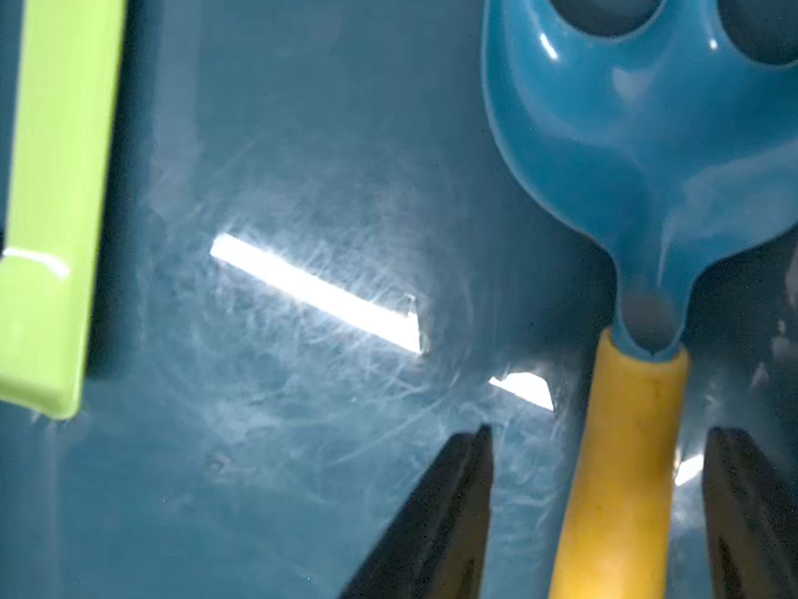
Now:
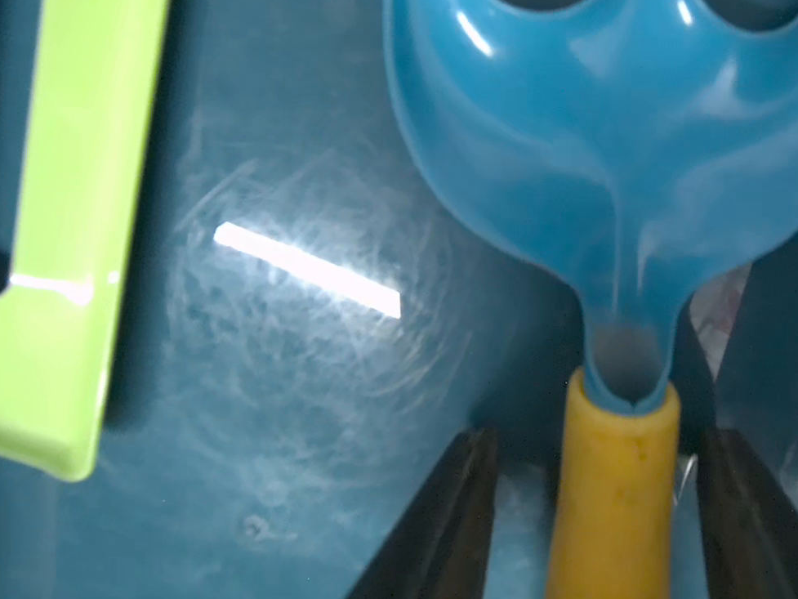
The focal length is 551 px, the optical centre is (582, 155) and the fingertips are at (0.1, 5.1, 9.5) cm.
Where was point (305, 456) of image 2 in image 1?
[259, 398]
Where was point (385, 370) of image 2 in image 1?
[323, 320]
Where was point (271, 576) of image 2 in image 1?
[235, 505]
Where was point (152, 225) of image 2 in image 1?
[119, 205]
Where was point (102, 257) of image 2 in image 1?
[79, 233]
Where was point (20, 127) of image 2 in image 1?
[9, 125]
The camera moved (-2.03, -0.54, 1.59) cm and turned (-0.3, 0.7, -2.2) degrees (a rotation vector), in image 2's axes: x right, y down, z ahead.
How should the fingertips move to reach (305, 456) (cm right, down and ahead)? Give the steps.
Same point in image 1: (259, 398)
Lens distortion: small
With the camera's turn undone = (259, 398) rotated by (0.3, -0.7, 2.2) degrees = (242, 384)
Shift in y = 384 - 456 = -72 px
Pixels from centre = 384 - 155 = 229 px
Depth = (focal length × move down - pixels from centre × move ahead) / shift = (551 × (-0.54) - 229 × 1.59) / (-72) = (-297.54 - 364.11) / (-72) = -661.65 / (-72) = 9.2 cm
Right of the camera ≈ -4.6 cm
Down from the camera ≈ 4.7 cm
From the fingertips = (right, down, depth) - fingertips = (-4.6, 4.7, 9.2) - (0.1, 5.1, 9.5) = (-4.7, -0.4, -0.3) cm
Between the fingers? maybe
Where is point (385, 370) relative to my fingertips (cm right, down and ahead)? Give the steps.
Same point in image 1: (323, 320)
Lens distortion: small
With the camera's turn undone = (323, 320) rotated by (0.3, -0.7, 2.2) degrees = (309, 308)
Shift in x = 309 - 385 = -76 px
Pixels from centre = 309 - 582 = -273 px
Depth = (focal length × move right - pixels from centre × move ahead) / shift = (551 × (-2.03) - (-273) × 1.59) / (-76) = (-1118.53 - (-434.07)) / (-76) = -684.46 / (-76) = 9.0 cm
Right of the camera ≈ -3.2 cm
Down from the camera ≈ 3.3 cm
From the fingertips = (right, down, depth) - fingertips = (-3.2, 3.3, 9.0) - (0.1, 5.1, 9.5) = (-3.3, -1.8, -0.5) cm
Between the fingers? maybe
